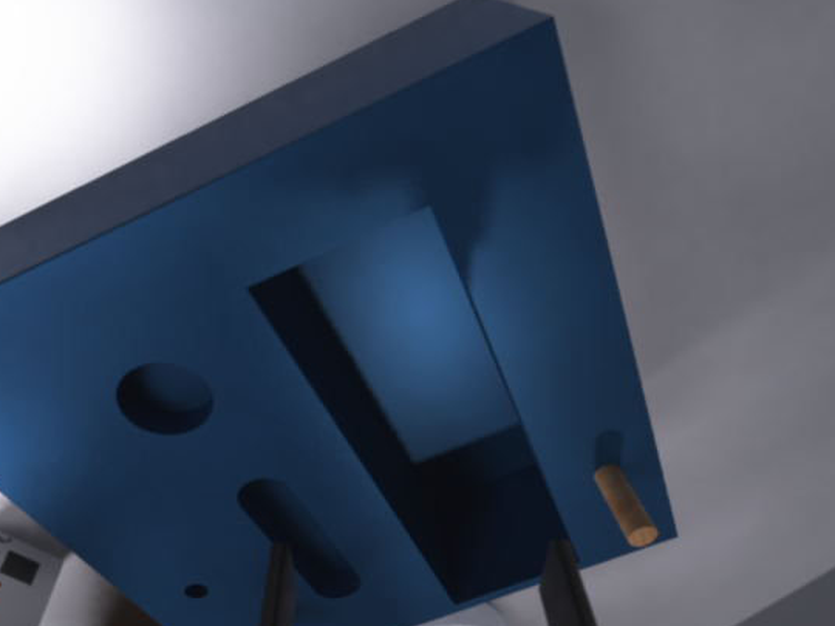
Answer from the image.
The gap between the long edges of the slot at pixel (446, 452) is 49 mm.
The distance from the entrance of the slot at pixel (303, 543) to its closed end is 11 mm.
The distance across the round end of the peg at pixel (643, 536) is 9 mm.
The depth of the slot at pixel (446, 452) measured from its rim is 49 mm.
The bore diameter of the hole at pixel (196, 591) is 8 mm.
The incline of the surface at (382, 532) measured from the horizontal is 0°.
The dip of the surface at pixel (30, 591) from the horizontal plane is 90°.
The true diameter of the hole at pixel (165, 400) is 25 mm.
